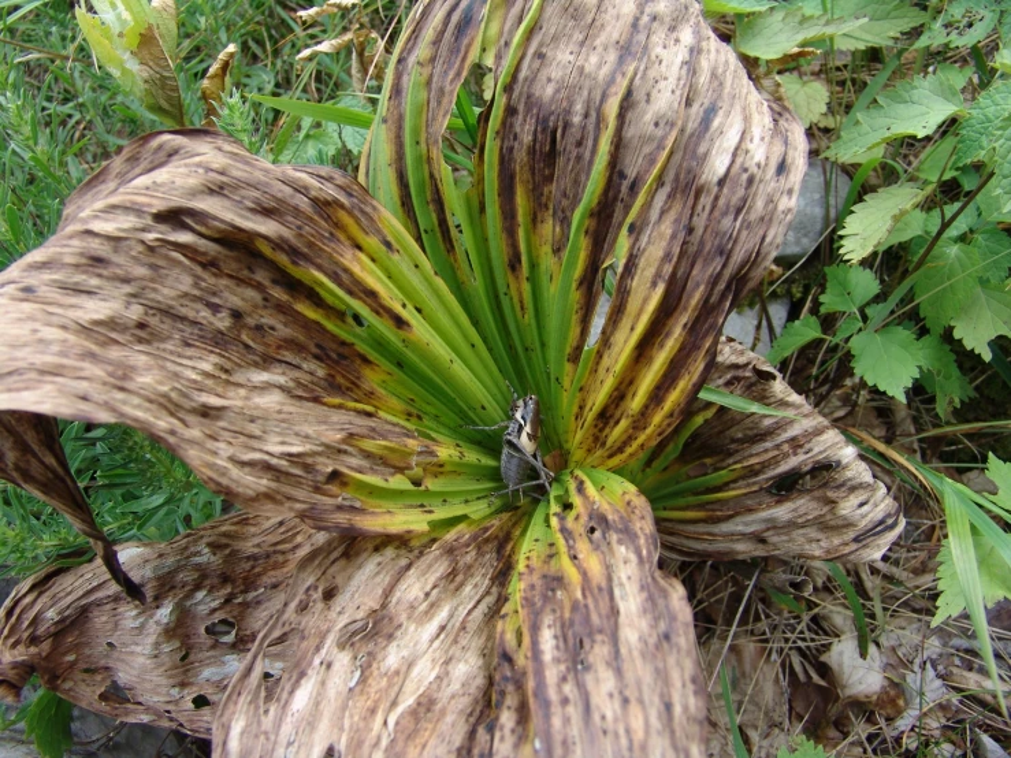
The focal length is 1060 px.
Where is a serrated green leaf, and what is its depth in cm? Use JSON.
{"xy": [787, 32], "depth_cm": 37.8}
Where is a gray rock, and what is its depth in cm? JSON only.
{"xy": [814, 210], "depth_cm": 44.3}
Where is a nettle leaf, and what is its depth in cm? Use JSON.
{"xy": [899, 115], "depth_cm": 35.2}
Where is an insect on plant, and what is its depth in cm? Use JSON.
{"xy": [521, 446], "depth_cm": 31.4}
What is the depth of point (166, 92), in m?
0.352
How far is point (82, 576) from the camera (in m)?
0.331
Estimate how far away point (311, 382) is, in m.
0.298
